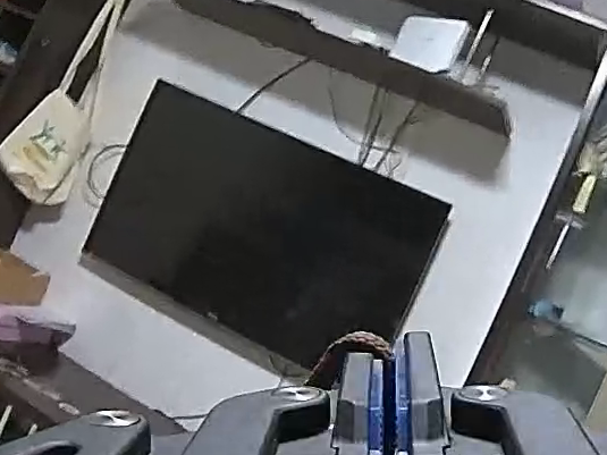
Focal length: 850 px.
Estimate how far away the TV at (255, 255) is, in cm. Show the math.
True size ≈ 60.5 cm
Endpoints: (225, 327), (304, 143)
Apparent size = sqrt((304 - 225)^2 + (327 - 143)^2) = 200 px
Distance from the camera = focal length * true size / apparent size = 850 * 60.5 / 200 = 257.1 cm
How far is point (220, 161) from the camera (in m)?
2.57
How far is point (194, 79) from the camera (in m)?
2.69
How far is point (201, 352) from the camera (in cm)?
249.2
